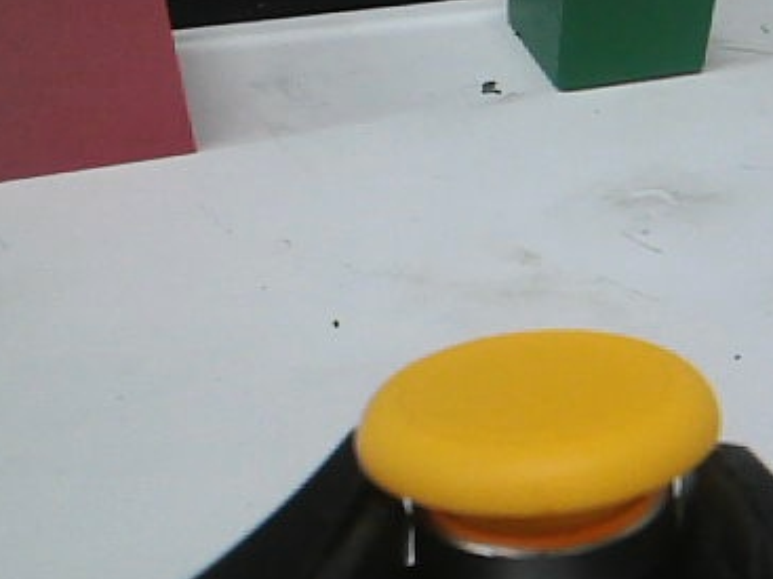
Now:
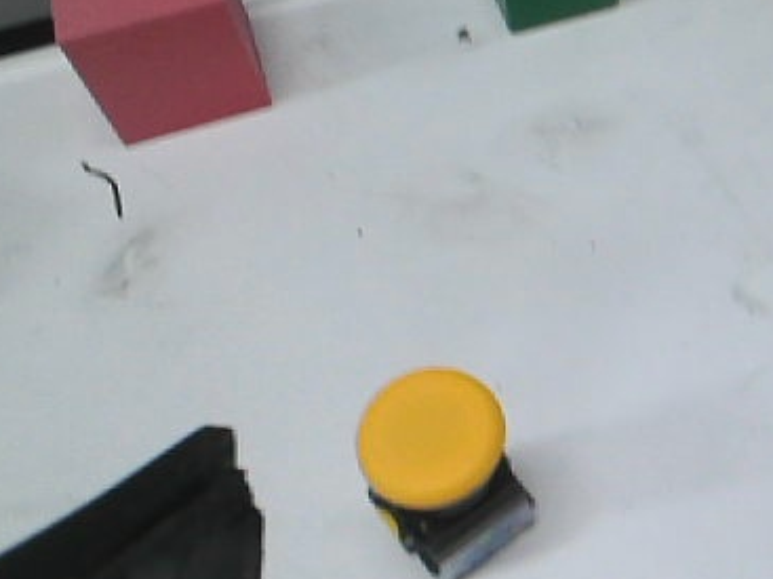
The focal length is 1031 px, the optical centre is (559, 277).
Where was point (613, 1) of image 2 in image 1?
[697, 65]
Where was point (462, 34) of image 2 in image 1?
[487, 86]
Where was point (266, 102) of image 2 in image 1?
[187, 144]
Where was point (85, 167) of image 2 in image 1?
out of view
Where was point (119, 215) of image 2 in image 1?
out of view
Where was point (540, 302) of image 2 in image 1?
hidden
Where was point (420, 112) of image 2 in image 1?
[432, 169]
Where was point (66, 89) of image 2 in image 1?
out of view
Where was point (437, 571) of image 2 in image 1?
out of view
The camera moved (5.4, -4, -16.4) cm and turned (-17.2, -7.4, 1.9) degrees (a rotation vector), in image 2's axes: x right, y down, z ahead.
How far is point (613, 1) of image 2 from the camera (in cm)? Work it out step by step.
In image 1: (697, 65)
Lens distortion: small
Without the rotation = (697, 65) rotated by (17.2, 7.4, -1.9) degrees = (848, -310)
Parallax in y = -310 − 1 = -311 px
Pixels from centre = -310 − 277 = -587 px
Depth = (focal length × move down − pixels from centre × move ahead) ÷ parallax = (1031 × (-4) − (-587) × (-16.4)) ÷ (-311) = (-4124 − 9626.8) ÷ (-311) = -13750.8 ÷ (-311) = 44.2 cm
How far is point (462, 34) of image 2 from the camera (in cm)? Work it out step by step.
In image 1: (487, 86)
Lens distortion: small
Without the rotation = (487, 86) rotated by (17.2, 7.4, -1.9) degrees = (608, -263)
Parallax in y = -263 − 34 = -297 px
Pixels from centre = -263 − 277 = -540 px
Depth = (focal length × move down − pixels from centre × move ahead) ÷ parallax = (1031 × (-4) − (-540) × (-16.4)) ÷ (-297) = (-4124 − 8856) ÷ (-297) = -12980 ÷ (-297) = 43.7 cm
